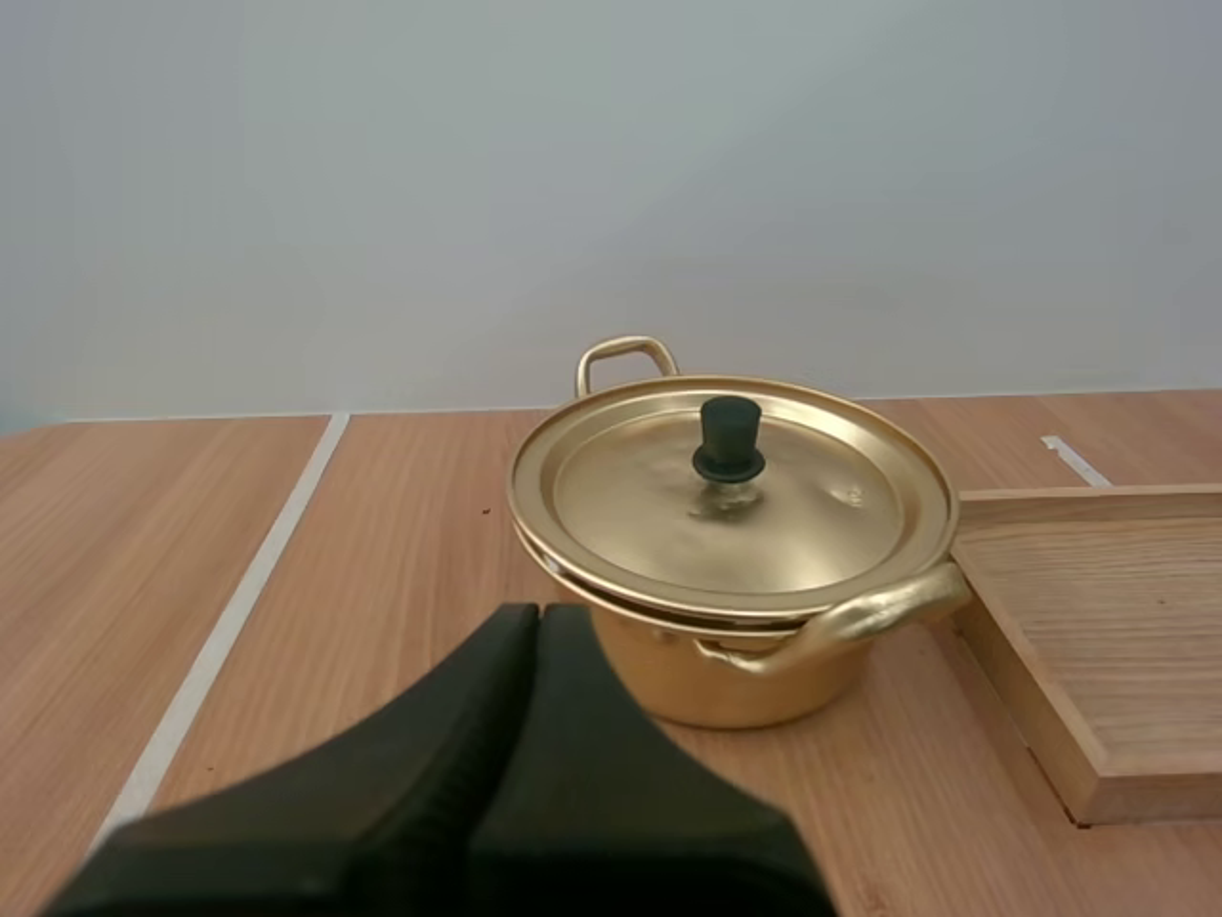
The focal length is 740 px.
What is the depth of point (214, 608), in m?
0.332
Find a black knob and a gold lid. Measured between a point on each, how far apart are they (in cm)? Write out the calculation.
Black knob: at (728, 457), depth ≈ 27.8 cm
Gold lid: at (850, 511), depth ≈ 27.0 cm
Gap in the image plane ≈ 4.8 cm
Depth gap = 27.8 - 27.0 = 0.8 cm
Distance = √(gap in the image plane² + depth gap²) = √(4.8² + 0.8²) = 4.9 cm
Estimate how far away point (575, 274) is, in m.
0.451
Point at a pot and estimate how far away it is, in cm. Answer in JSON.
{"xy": [745, 526], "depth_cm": 25.8}
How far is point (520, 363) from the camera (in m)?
0.480
